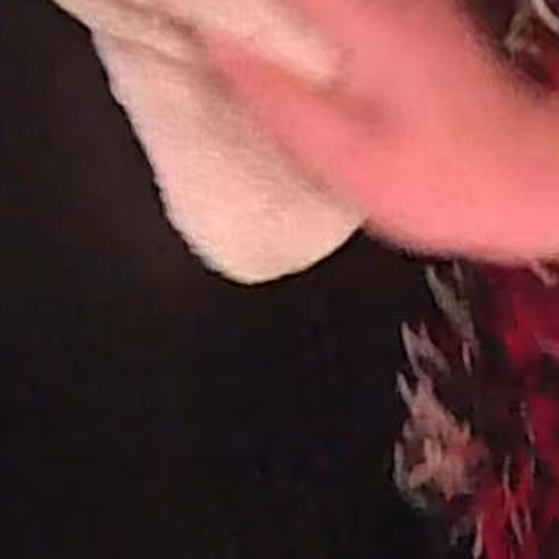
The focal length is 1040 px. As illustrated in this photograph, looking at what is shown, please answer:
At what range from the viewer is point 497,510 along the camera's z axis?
426 millimetres

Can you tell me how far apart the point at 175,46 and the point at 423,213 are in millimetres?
88

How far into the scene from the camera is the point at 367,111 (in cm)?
30.8

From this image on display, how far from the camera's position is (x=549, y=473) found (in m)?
0.44

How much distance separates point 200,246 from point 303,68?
0.06 m

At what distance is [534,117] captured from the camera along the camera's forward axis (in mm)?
315

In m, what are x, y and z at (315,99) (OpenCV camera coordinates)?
(0.011, -0.052, 0.309)

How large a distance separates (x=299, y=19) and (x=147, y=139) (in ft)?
0.18

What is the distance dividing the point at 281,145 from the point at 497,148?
0.07 metres

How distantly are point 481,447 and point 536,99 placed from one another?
16.3 cm

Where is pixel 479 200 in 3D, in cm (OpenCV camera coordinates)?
(6.1, -2.4, 31.5)

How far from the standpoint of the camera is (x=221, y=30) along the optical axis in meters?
0.30

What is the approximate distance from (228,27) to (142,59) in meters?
0.03

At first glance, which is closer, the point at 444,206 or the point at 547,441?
the point at 444,206

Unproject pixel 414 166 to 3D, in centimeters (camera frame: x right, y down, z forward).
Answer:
(4.1, -3.4, 31.2)

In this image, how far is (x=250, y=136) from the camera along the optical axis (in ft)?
1.02

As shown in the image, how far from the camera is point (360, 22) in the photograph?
0.30 m

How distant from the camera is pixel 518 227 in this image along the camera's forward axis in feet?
1.05

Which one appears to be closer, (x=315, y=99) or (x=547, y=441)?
(x=315, y=99)

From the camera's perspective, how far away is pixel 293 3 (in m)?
0.30
